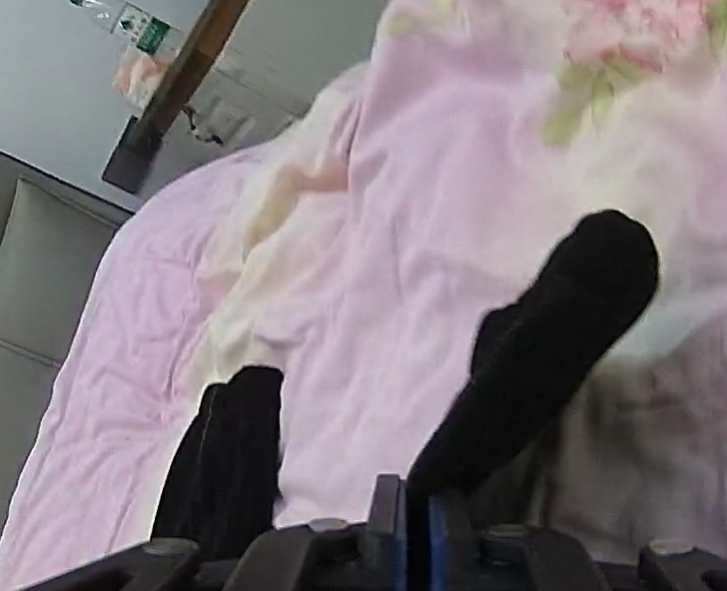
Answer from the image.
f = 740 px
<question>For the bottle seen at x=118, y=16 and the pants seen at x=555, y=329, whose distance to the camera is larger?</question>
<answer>bottle</answer>
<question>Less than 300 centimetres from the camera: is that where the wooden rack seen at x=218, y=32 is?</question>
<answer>yes</answer>
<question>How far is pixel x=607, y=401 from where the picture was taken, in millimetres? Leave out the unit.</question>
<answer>263</answer>
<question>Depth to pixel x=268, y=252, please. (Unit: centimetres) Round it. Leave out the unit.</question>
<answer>64</answer>
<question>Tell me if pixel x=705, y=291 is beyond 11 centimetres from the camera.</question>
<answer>yes</answer>
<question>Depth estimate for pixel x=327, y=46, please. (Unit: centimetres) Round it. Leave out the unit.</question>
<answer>141</answer>
